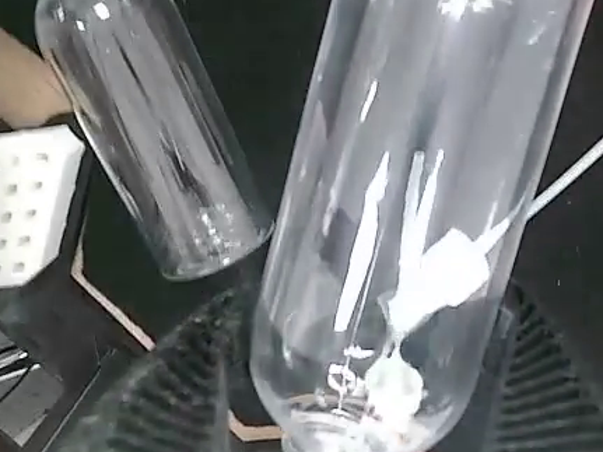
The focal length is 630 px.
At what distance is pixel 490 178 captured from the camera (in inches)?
5.17

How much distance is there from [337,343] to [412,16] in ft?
0.23

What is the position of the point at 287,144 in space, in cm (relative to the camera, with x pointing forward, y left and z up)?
(22.3, 0.5, 2.8)

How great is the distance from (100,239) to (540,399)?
7.15 inches

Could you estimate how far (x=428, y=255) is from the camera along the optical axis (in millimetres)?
132

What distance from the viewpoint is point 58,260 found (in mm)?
251

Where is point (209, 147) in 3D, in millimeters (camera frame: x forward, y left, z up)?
(204, 29, 25)

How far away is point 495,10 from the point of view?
124mm

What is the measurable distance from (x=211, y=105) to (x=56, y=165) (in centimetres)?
6.2

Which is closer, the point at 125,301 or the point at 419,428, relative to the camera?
the point at 419,428

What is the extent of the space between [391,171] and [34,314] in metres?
0.19

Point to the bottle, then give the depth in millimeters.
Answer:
(428, 139), 128 millimeters

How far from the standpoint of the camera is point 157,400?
120 millimetres

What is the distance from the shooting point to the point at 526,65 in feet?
0.42

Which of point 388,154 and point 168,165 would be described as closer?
point 388,154

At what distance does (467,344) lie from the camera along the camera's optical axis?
14.0 cm

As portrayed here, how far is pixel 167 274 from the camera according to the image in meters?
0.21

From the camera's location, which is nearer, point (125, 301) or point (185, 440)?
point (185, 440)
